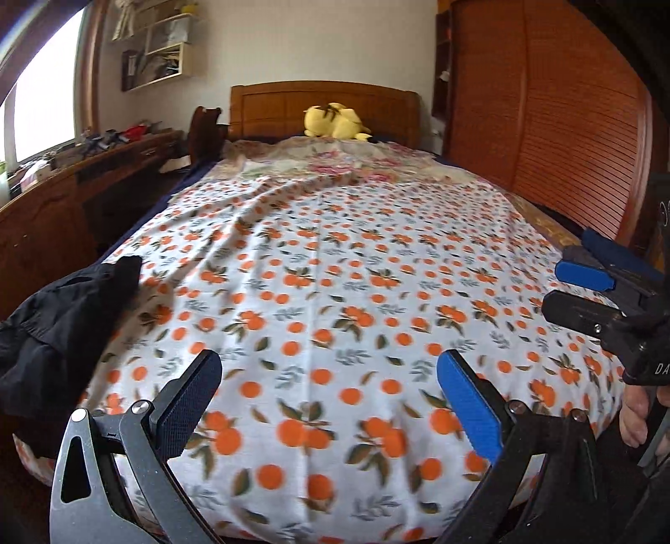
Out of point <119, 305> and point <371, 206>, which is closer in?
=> point <119, 305>
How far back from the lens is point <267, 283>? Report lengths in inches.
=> 14.4
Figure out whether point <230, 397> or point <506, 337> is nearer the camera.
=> point <230, 397>
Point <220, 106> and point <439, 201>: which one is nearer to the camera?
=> point <439, 201>
